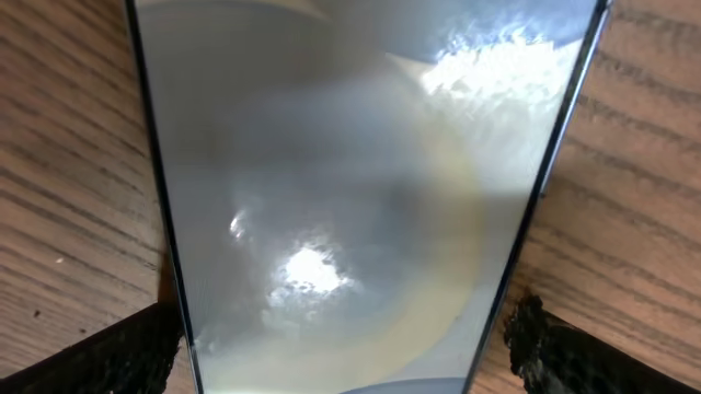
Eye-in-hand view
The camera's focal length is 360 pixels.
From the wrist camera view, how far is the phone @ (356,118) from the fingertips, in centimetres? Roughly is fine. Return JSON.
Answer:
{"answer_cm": 6}
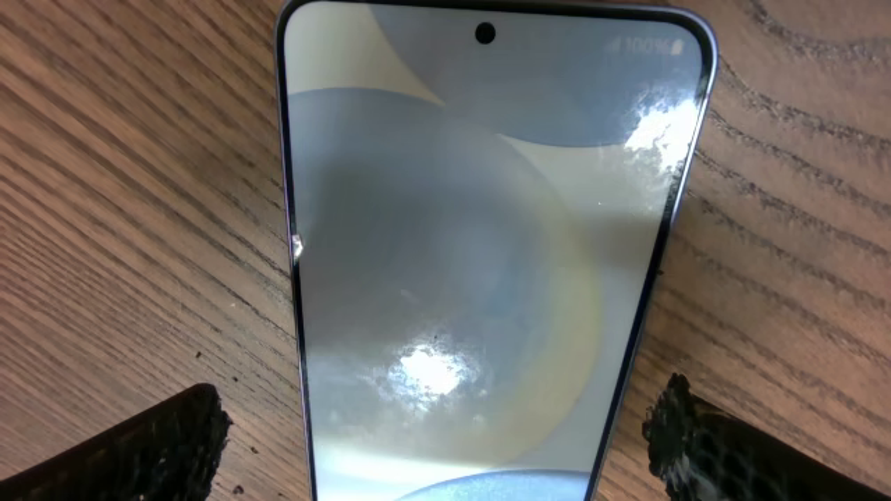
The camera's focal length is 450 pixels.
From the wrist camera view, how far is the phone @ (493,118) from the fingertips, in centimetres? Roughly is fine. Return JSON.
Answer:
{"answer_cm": 6}
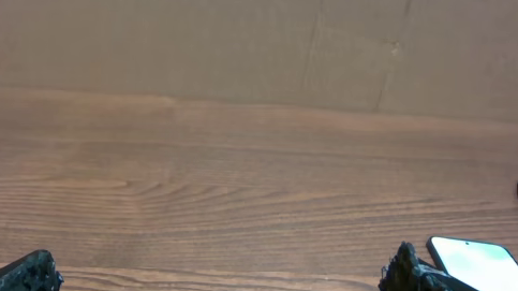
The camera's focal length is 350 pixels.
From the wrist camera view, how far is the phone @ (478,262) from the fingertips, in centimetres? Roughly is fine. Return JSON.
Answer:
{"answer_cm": 34}
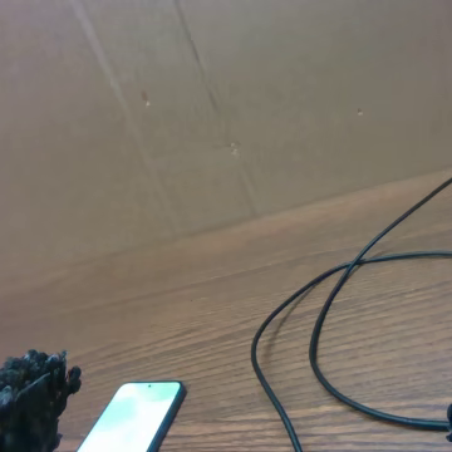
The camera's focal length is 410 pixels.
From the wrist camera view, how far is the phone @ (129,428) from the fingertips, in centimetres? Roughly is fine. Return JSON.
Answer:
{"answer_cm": 30}
